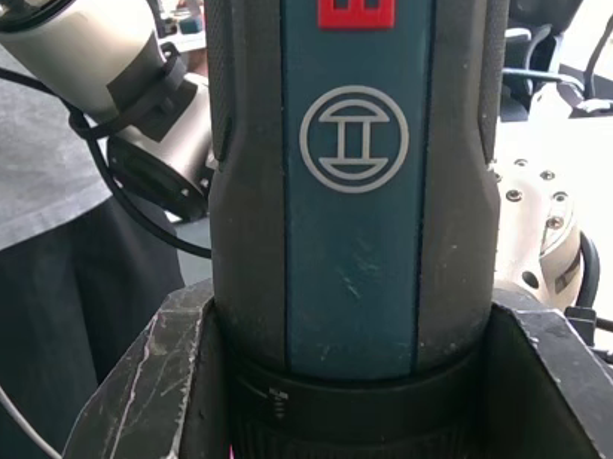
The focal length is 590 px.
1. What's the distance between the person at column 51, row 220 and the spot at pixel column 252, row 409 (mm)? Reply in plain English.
~521 mm
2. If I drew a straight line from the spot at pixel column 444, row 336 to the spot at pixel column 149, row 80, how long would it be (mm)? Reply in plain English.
Roughly 224 mm.
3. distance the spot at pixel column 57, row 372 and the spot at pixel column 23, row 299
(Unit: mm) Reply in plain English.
Roughly 87 mm.
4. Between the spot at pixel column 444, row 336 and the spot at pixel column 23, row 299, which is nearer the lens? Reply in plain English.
The spot at pixel column 444, row 336 is nearer the lens.
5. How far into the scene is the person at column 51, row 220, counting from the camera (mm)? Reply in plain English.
Somewhere near 542 mm.
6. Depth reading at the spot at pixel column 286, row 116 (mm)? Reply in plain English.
Close to 63 mm.
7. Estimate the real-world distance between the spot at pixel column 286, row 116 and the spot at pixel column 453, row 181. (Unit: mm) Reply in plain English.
roughly 20 mm
